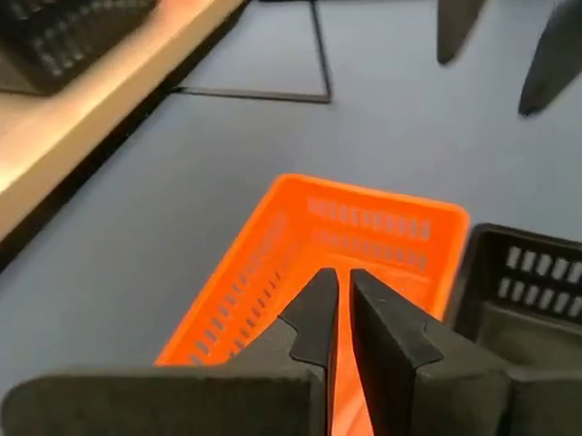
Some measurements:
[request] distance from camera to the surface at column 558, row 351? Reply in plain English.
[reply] From the viewpoint of this photo, the surface at column 558, row 351 is 7.6 inches away.
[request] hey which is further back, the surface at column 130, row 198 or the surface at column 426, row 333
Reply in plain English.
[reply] Of the surface at column 130, row 198 and the surface at column 426, row 333, the more distant from the viewpoint is the surface at column 130, row 198.
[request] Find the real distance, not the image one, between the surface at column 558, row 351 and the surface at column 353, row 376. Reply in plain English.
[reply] In the real scene, the surface at column 558, row 351 and the surface at column 353, row 376 are separated by 4.2 inches, point to point.
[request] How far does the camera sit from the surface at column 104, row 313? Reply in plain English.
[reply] In camera coordinates, the surface at column 104, row 313 has a depth of 11.1 inches.
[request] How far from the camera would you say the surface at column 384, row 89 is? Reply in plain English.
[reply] From where the picture was taken, the surface at column 384, row 89 is about 15.2 inches away.
